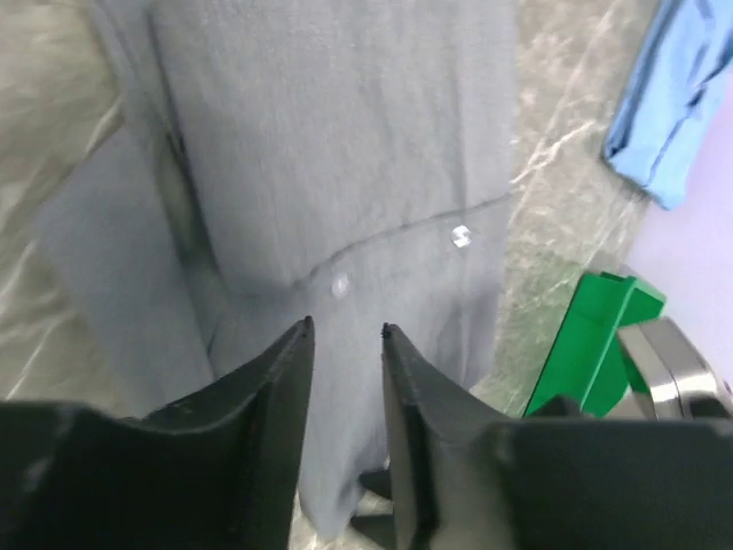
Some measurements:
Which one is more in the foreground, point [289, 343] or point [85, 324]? point [289, 343]
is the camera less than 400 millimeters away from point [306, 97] yes
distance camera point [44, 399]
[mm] roughly 185 millimeters
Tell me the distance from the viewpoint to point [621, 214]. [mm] roughly 602 millimeters
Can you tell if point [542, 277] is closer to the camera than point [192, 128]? no
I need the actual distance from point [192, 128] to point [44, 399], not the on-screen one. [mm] roughly 128 millimeters
